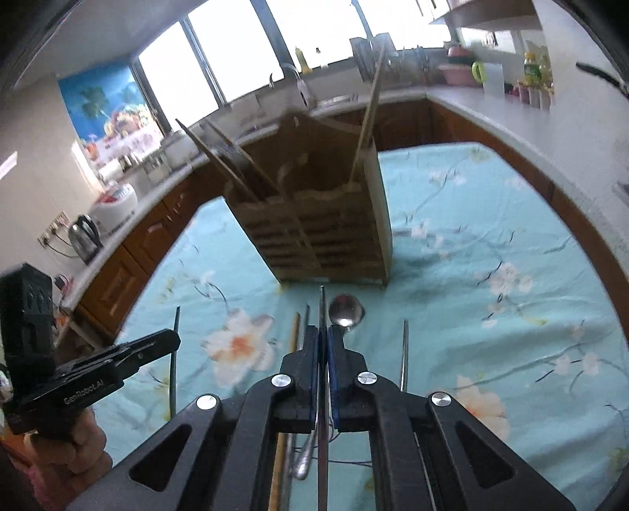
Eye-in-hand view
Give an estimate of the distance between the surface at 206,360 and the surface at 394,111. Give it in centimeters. That's roughly 120.1 centimetres.
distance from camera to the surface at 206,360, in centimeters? It's roughly 25.2 centimetres from the lens.
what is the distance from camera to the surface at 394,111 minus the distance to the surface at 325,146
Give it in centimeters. About 71.4 centimetres further away.
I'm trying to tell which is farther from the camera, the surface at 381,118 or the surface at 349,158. The surface at 381,118, by depth.
